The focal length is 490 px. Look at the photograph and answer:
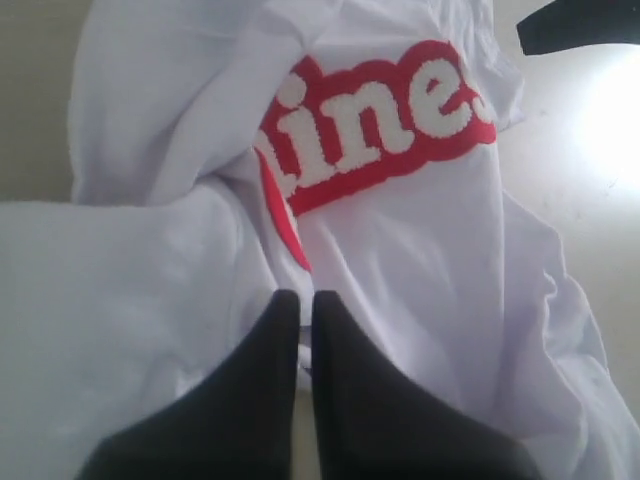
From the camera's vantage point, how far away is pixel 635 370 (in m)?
0.39

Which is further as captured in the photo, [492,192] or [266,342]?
[492,192]

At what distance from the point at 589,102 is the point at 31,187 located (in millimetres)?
456

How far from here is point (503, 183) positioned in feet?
1.23

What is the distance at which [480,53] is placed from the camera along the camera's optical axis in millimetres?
394

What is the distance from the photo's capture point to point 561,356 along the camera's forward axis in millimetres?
277

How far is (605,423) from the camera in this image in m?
0.25

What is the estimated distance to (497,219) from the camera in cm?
30.1

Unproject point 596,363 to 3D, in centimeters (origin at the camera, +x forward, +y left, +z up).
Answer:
(28.4, -15.9, -8.3)

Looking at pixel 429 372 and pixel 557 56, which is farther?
pixel 557 56

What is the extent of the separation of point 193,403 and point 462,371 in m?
0.25

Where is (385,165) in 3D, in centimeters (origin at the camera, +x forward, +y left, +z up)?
(29.1, -4.0, 3.1)

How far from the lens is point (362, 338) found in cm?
9.0

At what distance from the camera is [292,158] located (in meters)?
0.27

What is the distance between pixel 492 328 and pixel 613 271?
187 millimetres

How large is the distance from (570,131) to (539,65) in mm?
64

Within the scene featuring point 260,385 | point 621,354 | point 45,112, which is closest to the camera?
point 260,385

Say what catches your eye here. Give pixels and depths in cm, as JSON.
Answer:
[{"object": "shirt", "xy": [420, 260], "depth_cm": 29.0}]
